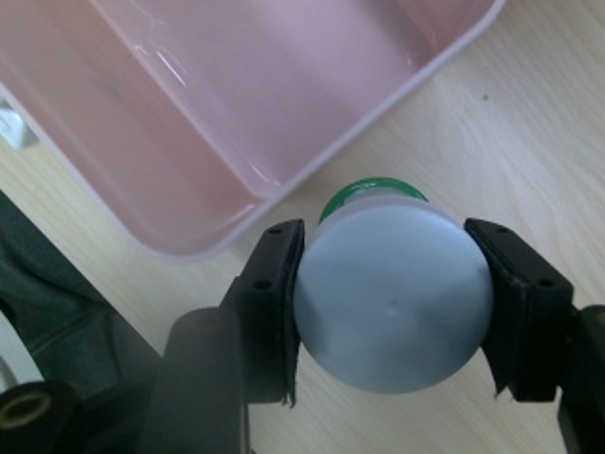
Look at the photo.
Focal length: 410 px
A gripper closing on the small bottle needs an opening of about 40mm.
The small bottle appears at a camera distance of 81mm.
